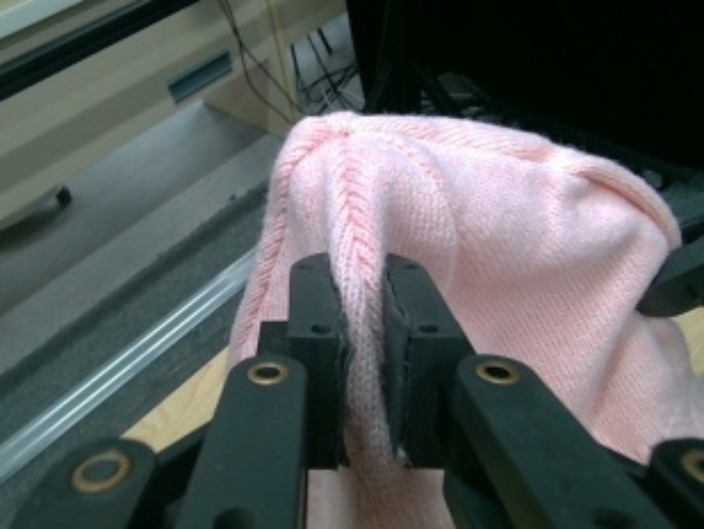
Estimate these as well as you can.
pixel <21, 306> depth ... 1.34 metres
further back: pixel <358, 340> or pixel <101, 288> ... Pixel <101, 288>
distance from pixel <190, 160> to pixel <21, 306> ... 0.73 metres
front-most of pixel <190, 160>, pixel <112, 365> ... Pixel <112, 365>
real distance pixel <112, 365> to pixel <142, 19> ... 0.79 metres
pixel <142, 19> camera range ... 0.83 metres
